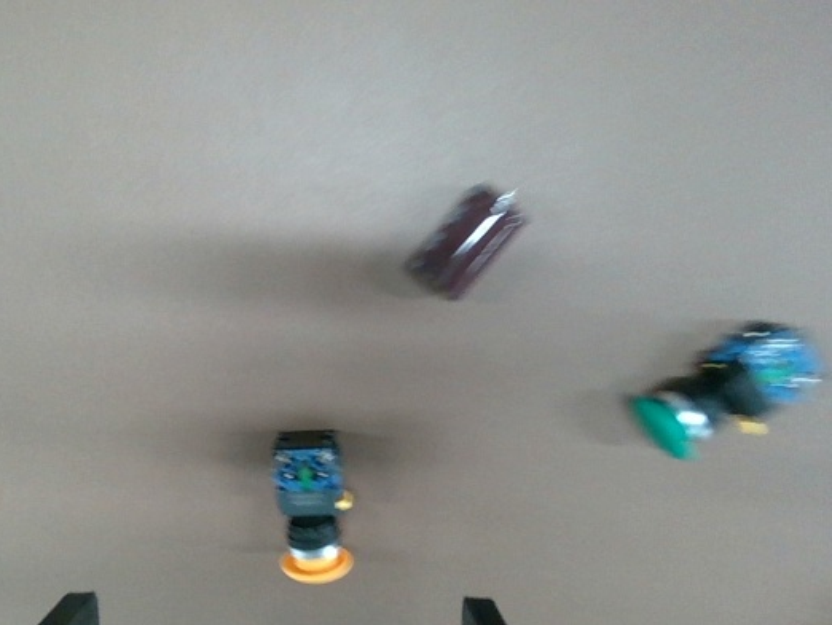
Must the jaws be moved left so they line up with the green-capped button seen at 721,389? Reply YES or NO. NO
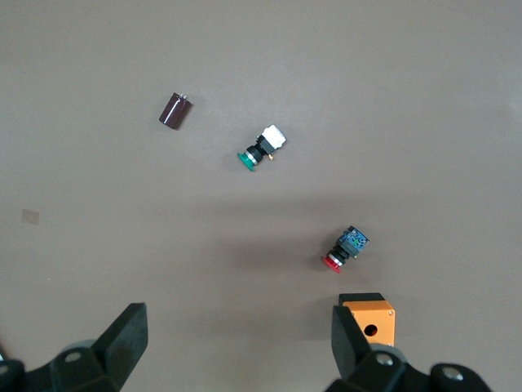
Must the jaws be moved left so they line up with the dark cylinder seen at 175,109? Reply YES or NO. YES
